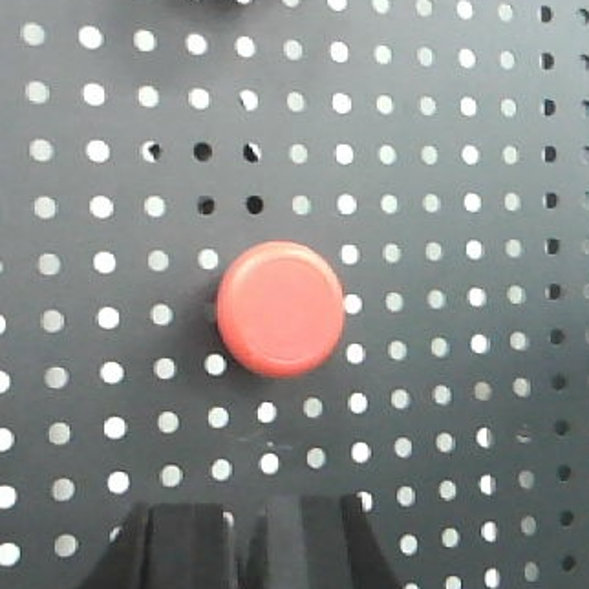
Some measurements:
Suppose the round red push button @ (282, 308) slid a tiny bit right within the picture. Would its on-screen distance from the black perforated metal panel @ (8, 483) grow? Answer: yes
If this photo were rotated 180 degrees, which would then sit nearer the top edge, the black perforated metal panel @ (8, 483) or the round red push button @ (282, 308)? Answer: the black perforated metal panel
Suppose someone at the camera is told the round red push button @ (282, 308) is rightward of the black perforated metal panel @ (8, 483). Were they told the truth? Answer: yes
